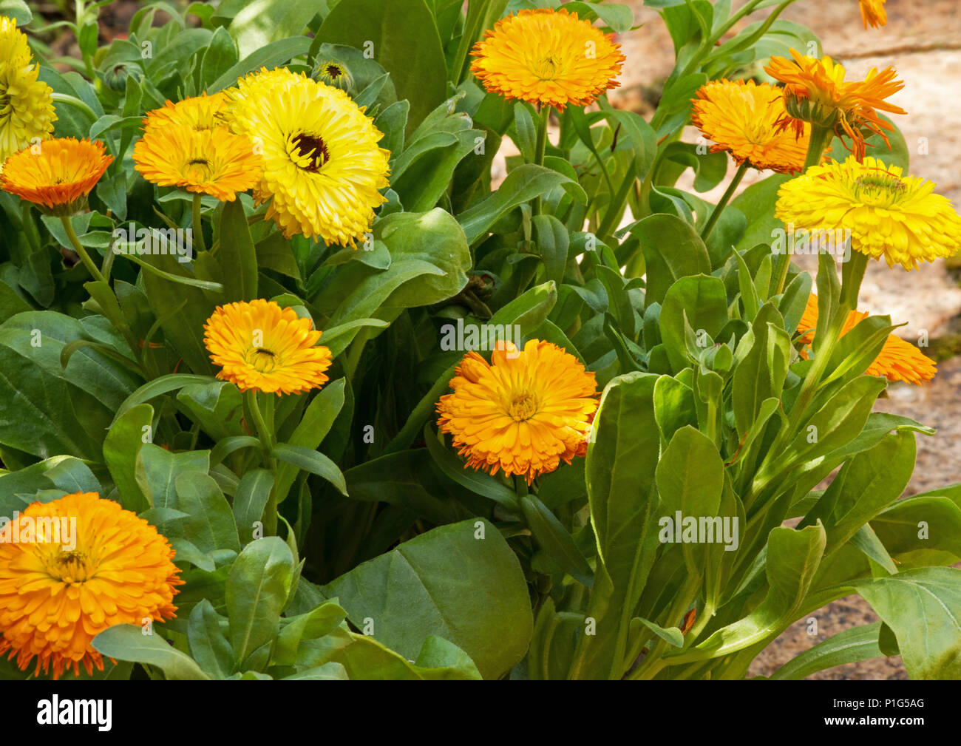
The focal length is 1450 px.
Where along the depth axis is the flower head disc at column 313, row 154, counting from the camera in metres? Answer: The camera sees the flower head disc at column 313, row 154 at a depth of 0.543 m.
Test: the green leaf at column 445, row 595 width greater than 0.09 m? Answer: No.
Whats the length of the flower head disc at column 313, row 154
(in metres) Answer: The maximum extent of the flower head disc at column 313, row 154 is roughly 0.073 m.
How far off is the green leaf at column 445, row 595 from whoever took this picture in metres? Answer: The camera sees the green leaf at column 445, row 595 at a depth of 0.581 m.
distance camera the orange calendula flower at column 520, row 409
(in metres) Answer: Seen from the camera, the orange calendula flower at column 520, row 409 lies at a depth of 0.574 m.
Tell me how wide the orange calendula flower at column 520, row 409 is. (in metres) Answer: Edge to edge, the orange calendula flower at column 520, row 409 spans 0.063 m.
